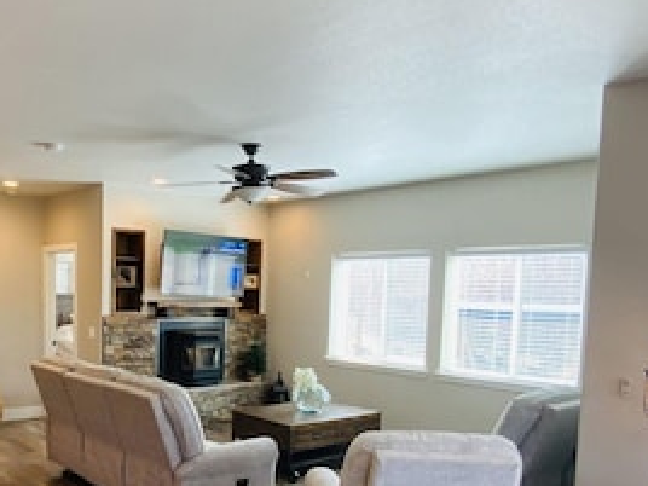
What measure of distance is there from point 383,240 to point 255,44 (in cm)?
453

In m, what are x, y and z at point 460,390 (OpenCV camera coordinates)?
(1.28, 1.51, 6.81)

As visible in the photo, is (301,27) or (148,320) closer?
(301,27)

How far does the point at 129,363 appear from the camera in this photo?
6850 mm

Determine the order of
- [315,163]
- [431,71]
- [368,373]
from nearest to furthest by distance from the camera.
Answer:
1. [431,71]
2. [315,163]
3. [368,373]

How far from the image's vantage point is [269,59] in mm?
3391

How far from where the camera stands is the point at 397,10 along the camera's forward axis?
9.64 feet

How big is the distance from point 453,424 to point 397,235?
205 cm

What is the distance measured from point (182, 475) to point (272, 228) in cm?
503

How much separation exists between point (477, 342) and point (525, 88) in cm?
331

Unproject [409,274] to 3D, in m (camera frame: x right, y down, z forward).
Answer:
(0.83, 0.39, 7.41)

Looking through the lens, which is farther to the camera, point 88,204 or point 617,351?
point 88,204

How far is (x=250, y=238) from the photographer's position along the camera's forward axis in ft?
27.5

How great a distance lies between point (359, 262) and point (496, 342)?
1809 mm

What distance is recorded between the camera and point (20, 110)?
398cm

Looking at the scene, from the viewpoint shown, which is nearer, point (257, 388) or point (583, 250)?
point (583, 250)

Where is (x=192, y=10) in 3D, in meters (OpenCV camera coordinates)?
(-0.57, -0.93, 2.77)

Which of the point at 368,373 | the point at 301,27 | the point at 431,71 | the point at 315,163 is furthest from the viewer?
the point at 368,373

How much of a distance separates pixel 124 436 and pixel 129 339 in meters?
2.80

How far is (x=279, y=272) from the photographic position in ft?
27.8

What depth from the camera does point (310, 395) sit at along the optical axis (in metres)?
5.93

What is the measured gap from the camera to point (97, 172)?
20.4 ft

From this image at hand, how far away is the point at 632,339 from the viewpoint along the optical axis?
380cm
